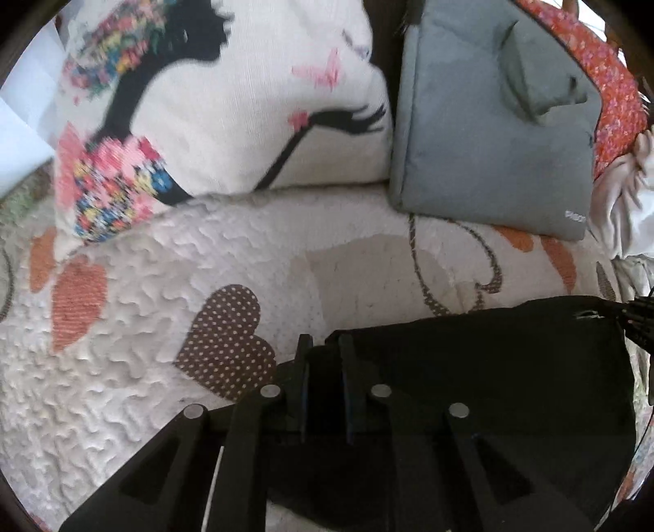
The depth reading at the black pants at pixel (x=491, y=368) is 12.6 centimetres.
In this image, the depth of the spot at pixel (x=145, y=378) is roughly 13.0 centimetres.
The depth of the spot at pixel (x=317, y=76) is 13.8 centimetres.
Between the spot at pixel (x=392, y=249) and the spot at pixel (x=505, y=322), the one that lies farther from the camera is the spot at pixel (x=392, y=249).
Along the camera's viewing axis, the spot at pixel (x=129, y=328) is 14.3 centimetres out.
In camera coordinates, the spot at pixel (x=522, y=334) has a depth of 14.3 centimetres.
